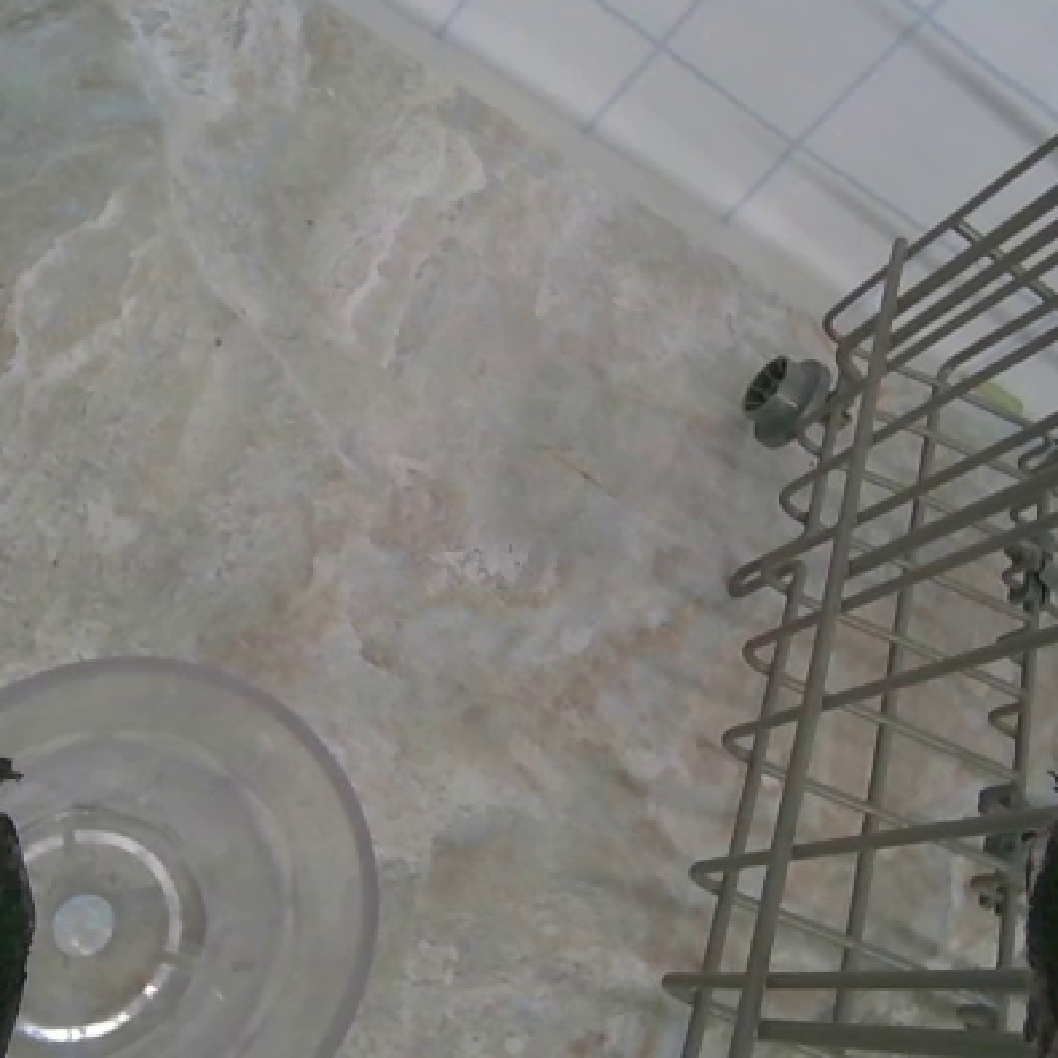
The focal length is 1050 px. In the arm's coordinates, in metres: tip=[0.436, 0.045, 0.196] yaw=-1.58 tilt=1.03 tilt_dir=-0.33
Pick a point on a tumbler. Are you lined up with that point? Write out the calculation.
Tumbler: at (121, 903)
Going straight down, the gripper lands at: (157, 969)
Offset right in the picture ≈ -0.010 m
Offset up in the picture ≈ 0.015 m
Picture right, in the arm's axes = (cos(yaw), sin(yaw)) = (cos(-1.58), sin(-1.58)) = (-0.009, -1.000)
Picture up, in the arm's axes = (-sin(yaw), cos(yaw)) = (1.000, -0.009)
Move = offset right × picture right + offset up × picture up = -0.010 × (-0.009, -1.000) + 0.015 × (1.000, -0.009) = (0.015, 0.010) m
Goal = tip + move = (0.436, 0.045) + (0.015, 0.010) = (0.451, 0.055) m
Distance to move = √(0.015² + 0.010²) = 0.018 m
Lined up (within 0.02 m)? 0.018 < 0.02, so yes
